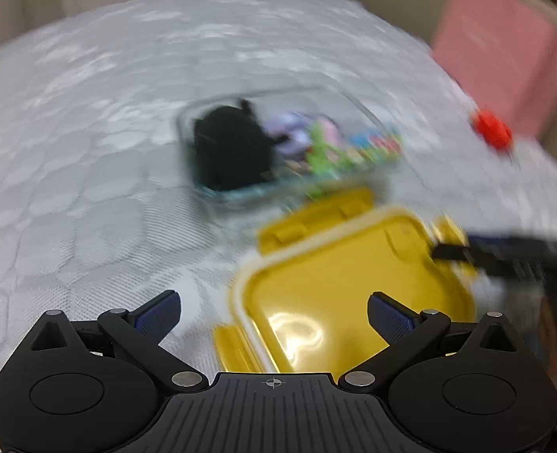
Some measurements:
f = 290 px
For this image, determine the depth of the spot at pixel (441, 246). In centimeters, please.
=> 20.9 centimeters
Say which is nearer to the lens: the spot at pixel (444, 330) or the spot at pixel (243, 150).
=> the spot at pixel (444, 330)
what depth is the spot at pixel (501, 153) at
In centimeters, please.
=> 38.5 centimeters
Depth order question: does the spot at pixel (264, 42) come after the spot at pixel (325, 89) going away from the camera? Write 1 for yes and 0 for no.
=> 1
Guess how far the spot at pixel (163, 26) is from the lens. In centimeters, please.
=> 57.2 centimeters
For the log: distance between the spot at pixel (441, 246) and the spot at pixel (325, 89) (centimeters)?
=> 30.5 centimeters
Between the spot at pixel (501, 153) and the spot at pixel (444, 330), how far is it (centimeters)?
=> 47.4 centimeters
